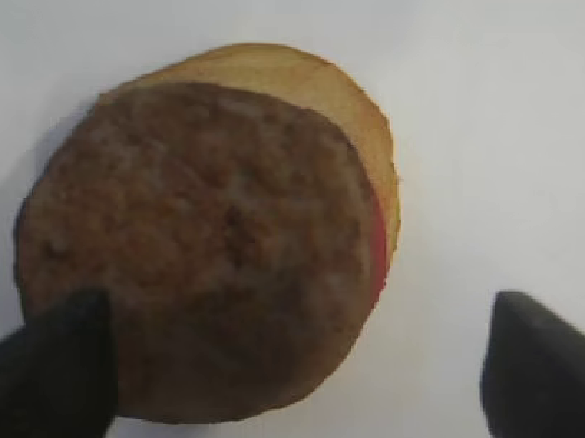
In the depth comparison of the spot at x=554, y=153 and the spot at x=105, y=166, the closer one is the spot at x=105, y=166.
The scene depth at the meat patty @ x=201, y=249 is 6.8 in.
Between the meat patty @ x=201, y=249 and the spot at x=243, y=139, the distance is 1.1 in.
The range from the camera to the spot at x=69, y=19 is 7.9 in.
The straight-line distance between the spot at x=3, y=241 and the spot at x=554, y=153 is 6.6 in.
